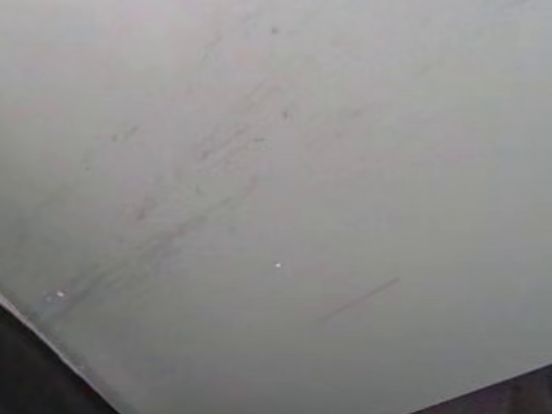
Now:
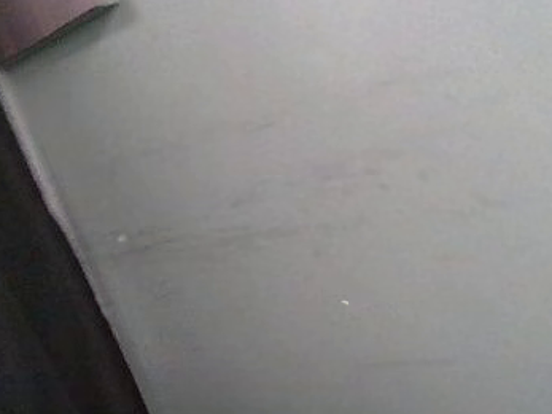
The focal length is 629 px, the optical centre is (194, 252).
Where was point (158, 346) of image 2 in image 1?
[138, 381]
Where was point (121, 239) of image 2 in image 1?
[61, 294]
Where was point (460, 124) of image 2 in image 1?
[295, 51]
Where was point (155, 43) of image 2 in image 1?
[4, 98]
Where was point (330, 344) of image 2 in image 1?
[284, 310]
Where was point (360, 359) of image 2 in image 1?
[317, 312]
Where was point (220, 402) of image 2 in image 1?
[217, 410]
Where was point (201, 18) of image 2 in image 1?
[32, 57]
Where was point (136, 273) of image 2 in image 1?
[87, 320]
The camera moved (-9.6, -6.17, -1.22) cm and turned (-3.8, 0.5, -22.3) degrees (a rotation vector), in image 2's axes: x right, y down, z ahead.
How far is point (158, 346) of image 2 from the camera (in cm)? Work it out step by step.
Same point in image 1: (138, 381)
Lens distortion: small
Corrected for the turn = (138, 381) rotated by (3.8, -0.5, 22.3) degrees = (97, 308)
Parallax in x = 97 - 158 = -61 px
Pixels from centre = 97 - 194 = -97 px
Depth = (focal length × move right - pixels from centre × move ahead) / parallax = (629 × (-9.6) - (-97) × (-1.22)) / (-61) = (-6038.4 - 118.34) / (-61) = -6156.74 / (-61) = 100.9 cm
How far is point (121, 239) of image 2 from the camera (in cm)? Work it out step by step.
Same point in image 1: (61, 294)
Lens distortion: small
Corrected for the turn = (61, 294) rotated by (3.8, -0.5, 22.3) degrees = (57, 199)
Parallax in x = 57 - 121 = -64 px
Pixels from centre = 57 - 194 = -137 px
Depth = (focal length × move right - pixels from centre × move ahead) / parallax = (629 × (-9.6) - (-137) × (-1.22)) / (-64) = (-6038.4 - 167.14) / (-64) = -6205.54 / (-64) = 97.0 cm
